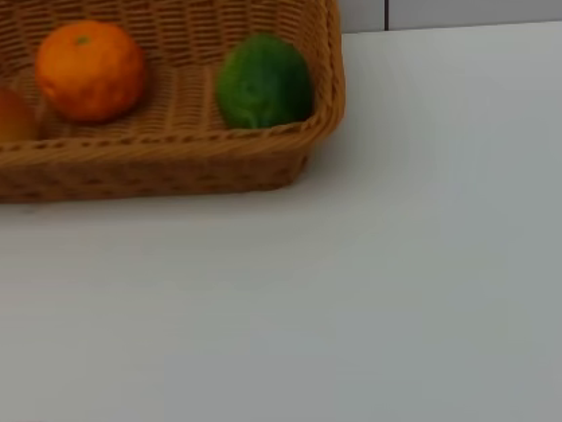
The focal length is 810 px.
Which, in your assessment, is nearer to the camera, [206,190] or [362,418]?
[362,418]

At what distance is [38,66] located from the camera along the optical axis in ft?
1.874

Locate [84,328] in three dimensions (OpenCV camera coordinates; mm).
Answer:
(-113, 68, 473)

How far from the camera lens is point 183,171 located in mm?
514

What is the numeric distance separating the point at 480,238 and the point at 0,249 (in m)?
0.301

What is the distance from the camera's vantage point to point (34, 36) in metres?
0.643

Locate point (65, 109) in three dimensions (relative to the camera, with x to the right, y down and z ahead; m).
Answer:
(-0.147, -0.069, 0.575)

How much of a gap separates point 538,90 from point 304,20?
0.596 ft

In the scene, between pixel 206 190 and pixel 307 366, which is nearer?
pixel 307 366

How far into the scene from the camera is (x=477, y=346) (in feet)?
1.432

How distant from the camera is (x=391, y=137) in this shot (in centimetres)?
57.5

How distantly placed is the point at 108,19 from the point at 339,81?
0.210 metres

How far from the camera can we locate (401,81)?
0.623 meters

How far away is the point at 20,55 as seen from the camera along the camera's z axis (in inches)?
25.62

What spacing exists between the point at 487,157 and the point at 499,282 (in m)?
0.114

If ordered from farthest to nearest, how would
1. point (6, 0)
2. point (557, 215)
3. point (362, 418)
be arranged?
point (6, 0) > point (557, 215) > point (362, 418)

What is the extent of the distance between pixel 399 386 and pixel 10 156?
0.260m

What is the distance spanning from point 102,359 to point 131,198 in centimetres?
13.1

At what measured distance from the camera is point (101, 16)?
0.632 metres

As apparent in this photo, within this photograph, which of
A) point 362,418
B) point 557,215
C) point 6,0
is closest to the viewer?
point 362,418

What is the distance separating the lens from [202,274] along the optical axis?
0.495 metres

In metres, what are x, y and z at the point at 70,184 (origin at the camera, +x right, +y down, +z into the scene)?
(-0.133, -0.016, 0.527)

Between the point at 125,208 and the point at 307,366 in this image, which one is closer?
the point at 307,366
